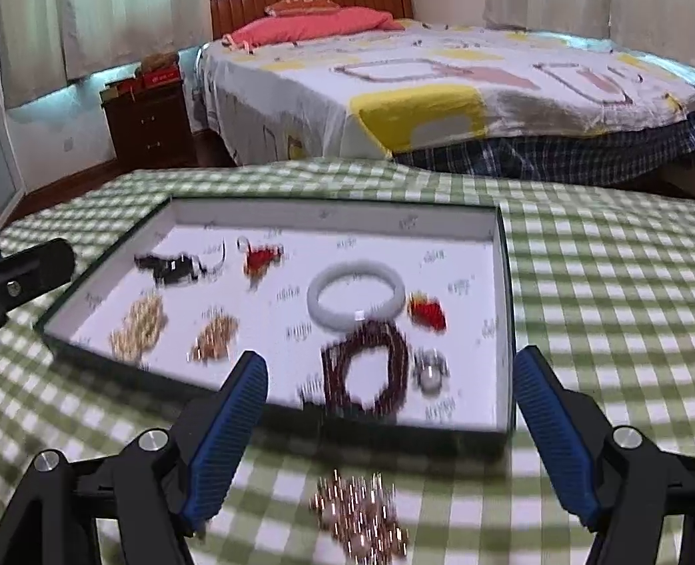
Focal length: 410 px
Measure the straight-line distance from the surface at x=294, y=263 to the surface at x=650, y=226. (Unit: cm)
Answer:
about 34.5 centimetres
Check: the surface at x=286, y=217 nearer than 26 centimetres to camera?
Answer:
no
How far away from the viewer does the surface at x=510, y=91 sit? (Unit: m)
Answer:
about 0.578 metres
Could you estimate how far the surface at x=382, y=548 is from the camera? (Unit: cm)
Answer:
about 14.6 centimetres
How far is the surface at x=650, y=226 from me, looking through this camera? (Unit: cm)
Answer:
about 32.3 centimetres
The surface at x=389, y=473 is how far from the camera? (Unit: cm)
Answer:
about 18.4 centimetres
